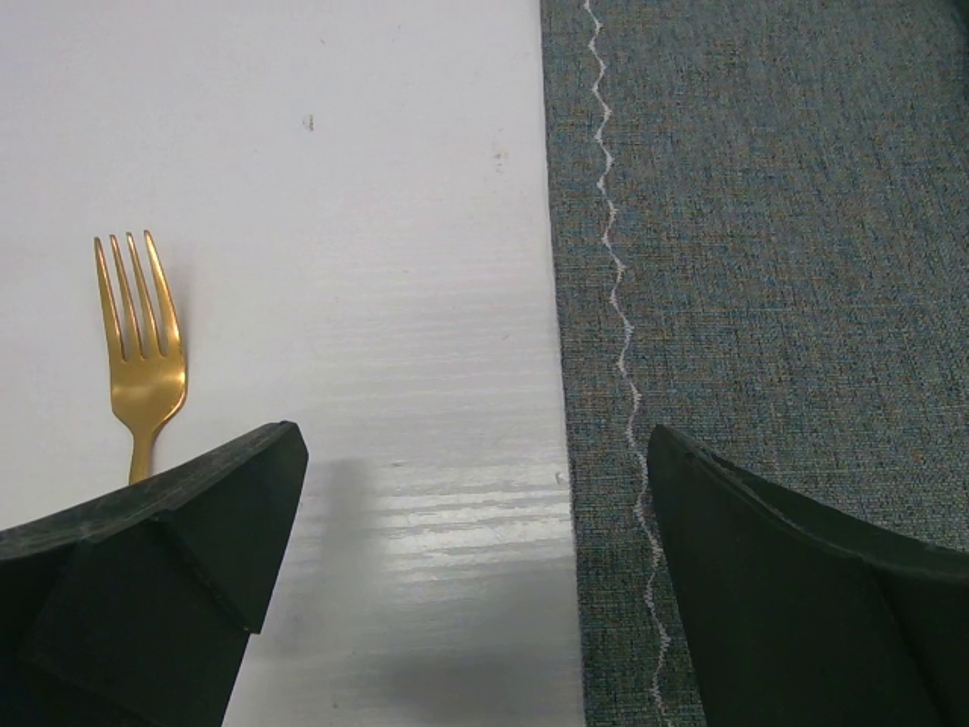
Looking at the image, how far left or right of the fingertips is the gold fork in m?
left 0.113 metres
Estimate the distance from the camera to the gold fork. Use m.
0.197 metres
